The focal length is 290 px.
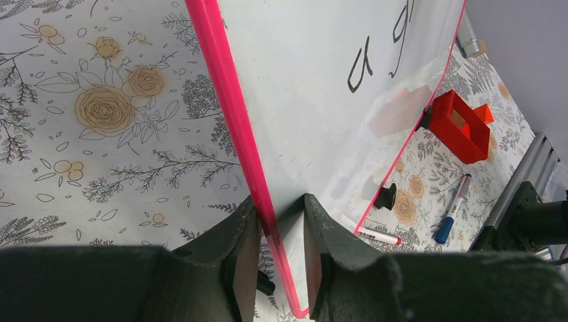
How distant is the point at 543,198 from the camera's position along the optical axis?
21.36 inches

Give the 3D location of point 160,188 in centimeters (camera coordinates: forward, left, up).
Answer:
(22.2, 9.7, -1.9)

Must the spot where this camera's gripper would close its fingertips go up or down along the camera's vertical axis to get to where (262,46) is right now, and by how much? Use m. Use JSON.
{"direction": "up", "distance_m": 0.053}

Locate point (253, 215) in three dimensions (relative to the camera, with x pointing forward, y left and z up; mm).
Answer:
(112, 12, -20)

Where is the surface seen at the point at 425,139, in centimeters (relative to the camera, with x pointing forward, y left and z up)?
(41.5, -20.3, 3.5)

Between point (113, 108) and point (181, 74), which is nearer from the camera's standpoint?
point (113, 108)

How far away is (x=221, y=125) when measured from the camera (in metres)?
0.263

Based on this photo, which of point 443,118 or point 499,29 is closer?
point 443,118

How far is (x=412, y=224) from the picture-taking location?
35.0 cm

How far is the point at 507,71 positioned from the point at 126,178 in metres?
0.763

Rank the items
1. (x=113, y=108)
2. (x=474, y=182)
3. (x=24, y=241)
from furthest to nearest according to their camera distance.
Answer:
(x=474, y=182)
(x=113, y=108)
(x=24, y=241)

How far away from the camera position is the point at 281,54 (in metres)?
0.093

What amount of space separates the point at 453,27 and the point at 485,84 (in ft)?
0.953

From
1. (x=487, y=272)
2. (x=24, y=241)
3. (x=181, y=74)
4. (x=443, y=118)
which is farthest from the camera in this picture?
(x=443, y=118)

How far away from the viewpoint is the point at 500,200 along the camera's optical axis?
470 mm

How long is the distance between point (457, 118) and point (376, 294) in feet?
1.549

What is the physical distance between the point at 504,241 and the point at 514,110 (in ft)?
1.114

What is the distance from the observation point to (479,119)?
444mm

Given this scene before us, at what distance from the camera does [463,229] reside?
0.397 metres

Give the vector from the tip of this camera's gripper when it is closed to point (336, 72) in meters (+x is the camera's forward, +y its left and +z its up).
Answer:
(-0.020, -0.025, 0.060)

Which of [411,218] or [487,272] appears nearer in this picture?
[487,272]

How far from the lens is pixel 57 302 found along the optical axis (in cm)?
3.0

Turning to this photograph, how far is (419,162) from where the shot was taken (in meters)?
0.393

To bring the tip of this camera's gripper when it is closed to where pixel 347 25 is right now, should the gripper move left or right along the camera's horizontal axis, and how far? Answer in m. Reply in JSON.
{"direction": "right", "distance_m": 0.029}

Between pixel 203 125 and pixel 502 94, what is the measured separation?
0.649 m

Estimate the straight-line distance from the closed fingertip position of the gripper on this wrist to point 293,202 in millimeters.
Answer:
14

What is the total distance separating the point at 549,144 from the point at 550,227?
1.100 ft
